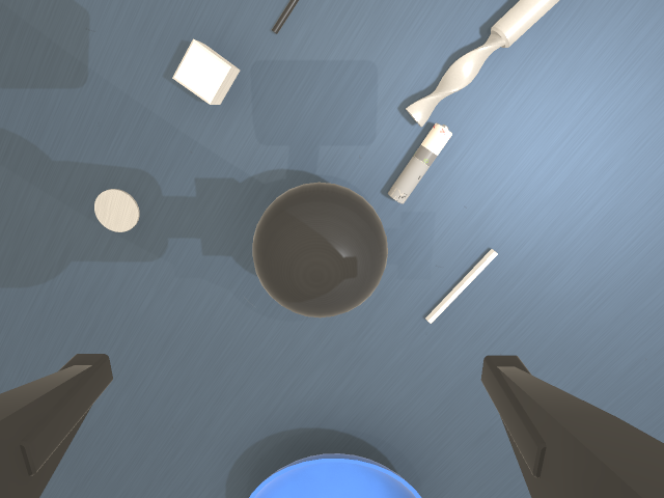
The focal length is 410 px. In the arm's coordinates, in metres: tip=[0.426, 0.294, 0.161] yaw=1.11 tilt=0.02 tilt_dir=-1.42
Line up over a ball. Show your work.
Ball: pixel (320, 249)
Where the gripper would land: (311, 275)
Offset right in the picture ≈ 0.004 m
Offset up in the picture ≈ 0.011 m
Picture right, in the arm's axes = (cos(yaw), sin(yaw)) = (cos(1.11), sin(1.11)) = (0.445, 0.896)
Picture up, in the arm's axes = (-sin(yaw), cos(yaw)) = (-0.896, 0.445)
Move = offset right × picture right + offset up × picture up = 0.004 × (0.445, 0.896) + 0.011 × (-0.896, 0.445) = (-0.008, 0.008) m
Target = tip + move = (0.426, 0.294) + (-0.008, 0.008) = (0.418, 0.302) m
Distance to move = √((-0.008)² + 0.008²) = 0.011 m
Lined up before moving (within 0.02 m)? 0.011 < 0.02, so yes
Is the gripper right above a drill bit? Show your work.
Drill bit: pixel (477, 57)
Where the gripper would land: (311, 275)
Offset right in the picture ≈ 0.076 m
Offset up in the picture ≈ 0.090 m
Picture right, in the arm's axes = (cos(yaw), sin(yaw)) = (cos(1.11), sin(1.11)) = (0.445, 0.896)
Picture up, in the arm's axes = (-sin(yaw), cos(yaw)) = (-0.896, 0.445)
Move = offset right × picture right + offset up × picture up = 0.076 × (0.445, 0.896) + 0.090 × (-0.896, 0.445) = (-0.047, 0.108) m
Target = tip + move = (0.426, 0.294) + (-0.047, 0.108) = (0.379, 0.402) m
Distance to move = √((-0.047)² + 0.108²) = 0.118 m
Lined up (within 0.02 m)? 0.118 ≥ 0.02, so no
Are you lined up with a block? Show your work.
Block: pixel (205, 73)
Where the gripper would land: (311, 275)
Offset right in the picture ≈ -0.052 m
Offset up in the picture ≈ 0.082 m
Picture right, in the arm's axes = (cos(yaw), sin(yaw)) = (cos(1.11), sin(1.11)) = (0.445, 0.896)
Picture up, in the arm's axes = (-sin(yaw), cos(yaw)) = (-0.896, 0.445)
Move = offset right × picture right + offset up × picture up = -0.052 × (0.445, 0.896) + 0.082 × (-0.896, 0.445) = (-0.097, -0.010) m
Target = tip + move = (0.426, 0.294) + (-0.097, -0.010) = (0.329, 0.284) m
Distance to move = √((-0.097)² + (-0.010)²) = 0.098 m
Lined up (within 0.02 m)? 0.098 ≥ 0.02, so no
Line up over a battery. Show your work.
Battery: pixel (420, 163)
Where the gripper would land: (311, 275)
Offset right in the picture ≈ 0.053 m
Offset up in the picture ≈ 0.040 m
Picture right, in the arm's axes = (cos(yaw), sin(yaw)) = (cos(1.11), sin(1.11)) = (0.445, 0.896)
Picture up, in the arm's axes = (-sin(yaw), cos(yaw)) = (-0.896, 0.445)
Move = offset right × picture right + offset up × picture up = 0.053 × (0.445, 0.896) + 0.040 × (-0.896, 0.445) = (-0.012, 0.065) m
Target = tip + move = (0.426, 0.294) + (-0.012, 0.065) = (0.414, 0.359) m
Distance to move = √((-0.012)² + 0.065²) = 0.066 m
Lined up before moving (within 0.02 m)? 0.066 ≥ 0.02, so no
